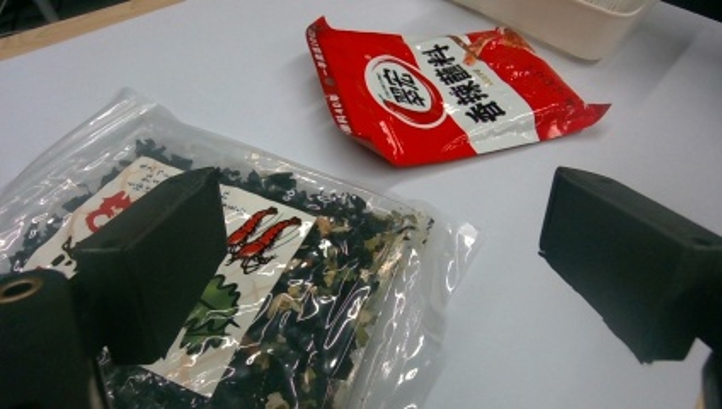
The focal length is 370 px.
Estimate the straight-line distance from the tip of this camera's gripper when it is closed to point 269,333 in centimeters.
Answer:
9.1

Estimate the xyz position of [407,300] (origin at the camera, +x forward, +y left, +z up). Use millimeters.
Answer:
(196, -25, -51)

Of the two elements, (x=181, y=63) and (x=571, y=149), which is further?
(x=181, y=63)

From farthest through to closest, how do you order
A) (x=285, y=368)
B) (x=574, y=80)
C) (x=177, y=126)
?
1. (x=574, y=80)
2. (x=177, y=126)
3. (x=285, y=368)

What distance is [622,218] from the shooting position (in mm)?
71

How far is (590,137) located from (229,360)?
305mm

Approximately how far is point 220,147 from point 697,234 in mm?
249

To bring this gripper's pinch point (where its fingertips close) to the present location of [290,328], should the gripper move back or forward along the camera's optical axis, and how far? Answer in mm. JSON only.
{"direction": "forward", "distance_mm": 56}

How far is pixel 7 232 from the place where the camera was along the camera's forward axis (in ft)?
0.641

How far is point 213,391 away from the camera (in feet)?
0.472

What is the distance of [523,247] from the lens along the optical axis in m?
0.229

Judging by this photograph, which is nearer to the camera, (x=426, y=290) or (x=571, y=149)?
(x=426, y=290)

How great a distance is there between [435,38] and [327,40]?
0.361ft

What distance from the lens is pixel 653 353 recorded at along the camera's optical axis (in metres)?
0.067

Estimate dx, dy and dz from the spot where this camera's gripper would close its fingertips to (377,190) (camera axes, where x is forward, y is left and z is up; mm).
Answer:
(140, -6, 5)

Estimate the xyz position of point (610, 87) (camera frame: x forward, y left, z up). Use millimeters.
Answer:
(342, -233, 109)

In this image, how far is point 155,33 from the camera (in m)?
0.339

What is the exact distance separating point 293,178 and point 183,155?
77 mm

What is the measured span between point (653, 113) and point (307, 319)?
0.348 m

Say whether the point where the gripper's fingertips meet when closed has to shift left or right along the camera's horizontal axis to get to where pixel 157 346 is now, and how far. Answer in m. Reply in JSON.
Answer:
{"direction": "left", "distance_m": 0.041}

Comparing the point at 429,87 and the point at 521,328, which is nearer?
the point at 521,328

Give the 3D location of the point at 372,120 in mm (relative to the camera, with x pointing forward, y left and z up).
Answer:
(264, -8, 60)

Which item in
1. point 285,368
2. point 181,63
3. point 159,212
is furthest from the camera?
point 181,63

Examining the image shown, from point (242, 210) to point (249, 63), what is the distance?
0.176 m

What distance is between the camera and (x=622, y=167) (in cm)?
27.9

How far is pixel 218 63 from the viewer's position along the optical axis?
0.318 metres

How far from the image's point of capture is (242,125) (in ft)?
0.901
